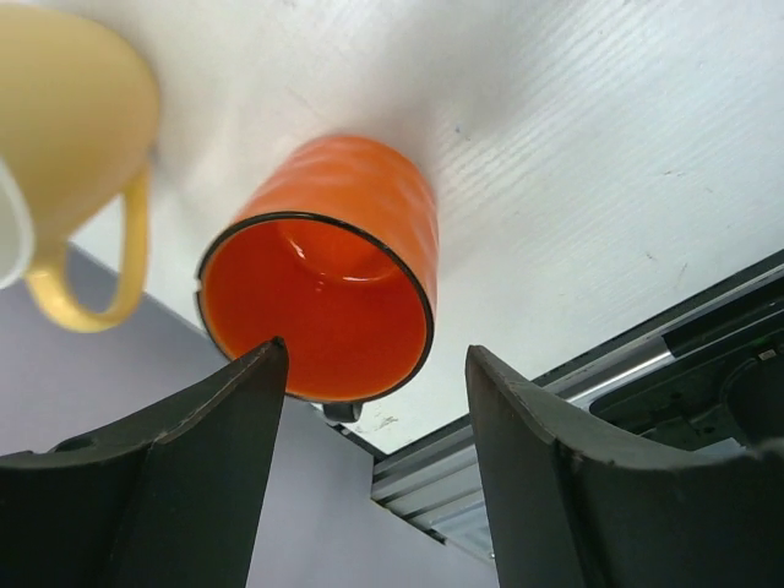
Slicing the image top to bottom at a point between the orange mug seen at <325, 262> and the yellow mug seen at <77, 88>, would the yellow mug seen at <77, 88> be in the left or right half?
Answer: left
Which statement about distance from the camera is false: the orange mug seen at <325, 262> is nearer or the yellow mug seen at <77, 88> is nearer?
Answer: the orange mug is nearer
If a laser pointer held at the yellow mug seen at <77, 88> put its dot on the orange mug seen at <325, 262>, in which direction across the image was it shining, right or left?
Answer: right
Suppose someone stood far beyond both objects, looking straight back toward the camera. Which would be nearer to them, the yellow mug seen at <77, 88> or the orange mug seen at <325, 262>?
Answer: the orange mug
